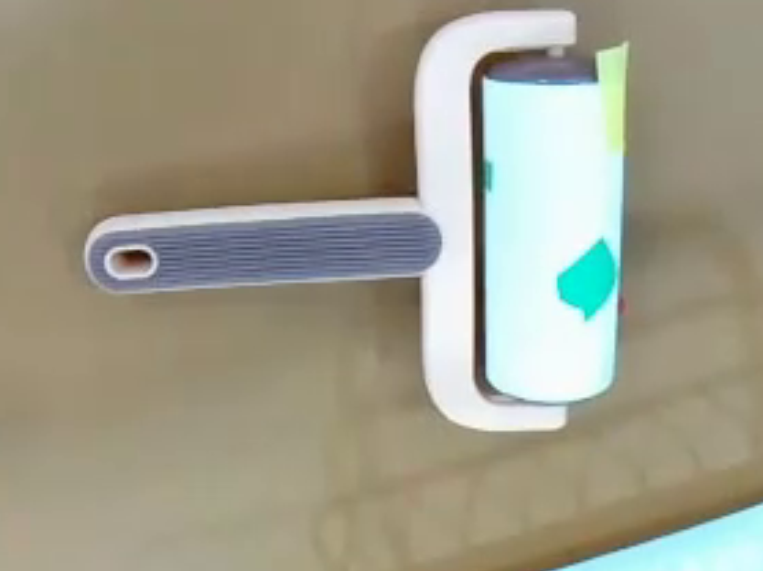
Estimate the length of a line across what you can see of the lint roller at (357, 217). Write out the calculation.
True span: about 14.2 cm
Edges: (163, 214), (622, 222)
Span in the image = sqrt((622 - 163)^2 + (222 - 214)^2) = 459 px
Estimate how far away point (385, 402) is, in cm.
35.1
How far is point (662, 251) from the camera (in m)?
0.34
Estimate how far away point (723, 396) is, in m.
0.36
